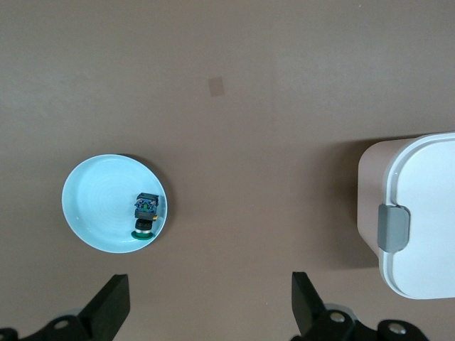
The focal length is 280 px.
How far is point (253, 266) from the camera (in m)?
0.537
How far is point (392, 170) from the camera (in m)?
0.344
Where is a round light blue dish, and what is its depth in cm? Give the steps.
Position in the image: (102, 188)
Opposite edges: (62, 203), (166, 203)
Size in the image = 166 - 62 = 104 px
Real size ~ 18.4 cm
Depth = focal length * real size / size in the image = 280 * 18.4 / 104 = 49.5 cm
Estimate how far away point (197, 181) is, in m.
0.497
